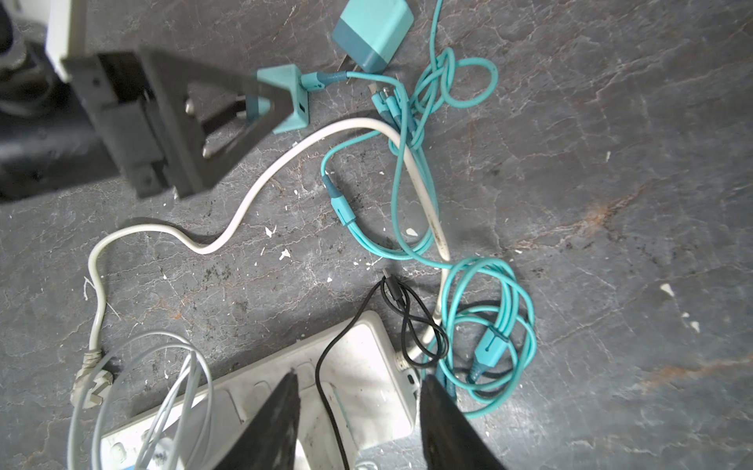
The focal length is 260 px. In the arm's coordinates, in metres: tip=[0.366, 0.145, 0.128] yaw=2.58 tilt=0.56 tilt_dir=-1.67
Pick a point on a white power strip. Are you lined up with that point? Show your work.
White power strip: at (372, 389)
Going straight down, the gripper lands at: (393, 315)
Gap right in the picture ≈ -0.014 m
Gap up in the picture ≈ -0.048 m
Picture right, in the arm's axes = (cos(yaw), sin(yaw)) = (cos(2.58), sin(2.58)) = (-0.846, 0.533)
Picture up, in the arm's axes = (-sin(yaw), cos(yaw)) = (-0.533, -0.846)
Move = gap right × picture right + gap up × picture up = -0.014 × (-0.846, 0.533) + (-0.048) × (-0.533, -0.846) = (0.037, 0.033) m
New position = tip + move = (0.366, 0.145) + (0.037, 0.033) = (0.403, 0.178) m
Length of the move = √(0.037² + 0.033²) = 0.050 m
Lined up (within 0.02 m)? 0.050 ≥ 0.02, so no
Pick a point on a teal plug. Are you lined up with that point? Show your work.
Teal plug: at (375, 23)
Going straight down, the gripper lands at: (393, 315)
Gap right in the picture ≈ -0.009 m
Gap up in the picture ≈ 0.188 m
Picture right, in the arm's axes = (cos(yaw), sin(yaw)) = (cos(2.58), sin(2.58)) = (-0.846, 0.533)
Picture up, in the arm's axes = (-sin(yaw), cos(yaw)) = (-0.533, -0.846)
Move = gap right × picture right + gap up × picture up = -0.009 × (-0.846, 0.533) + 0.188 × (-0.533, -0.846) = (-0.093, -0.164) m
New position = tip + move = (0.366, 0.145) + (-0.093, -0.164) = (0.273, -0.019) m
Length of the move = √((-0.093)² + (-0.164)²) = 0.189 m
Lined up (within 0.02 m)? 0.189 ≥ 0.02, so no
